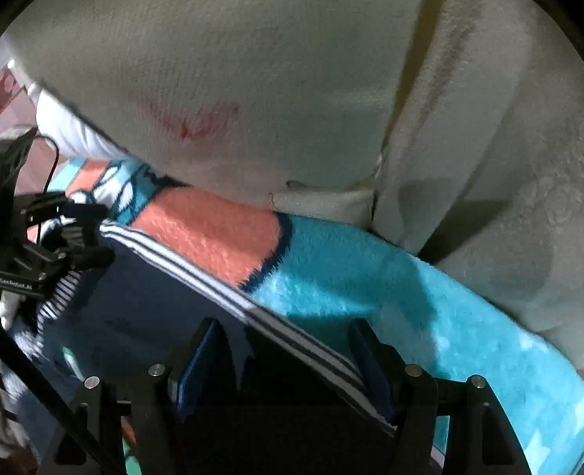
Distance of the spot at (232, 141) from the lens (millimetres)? approx. 86 millimetres
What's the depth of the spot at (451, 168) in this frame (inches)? approx. 3 inches
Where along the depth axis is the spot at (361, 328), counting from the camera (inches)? approx. 4 inches
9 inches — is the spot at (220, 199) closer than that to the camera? yes
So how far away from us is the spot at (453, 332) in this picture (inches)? approx. 4 inches
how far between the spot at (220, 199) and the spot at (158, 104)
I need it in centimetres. approx. 11 centimetres
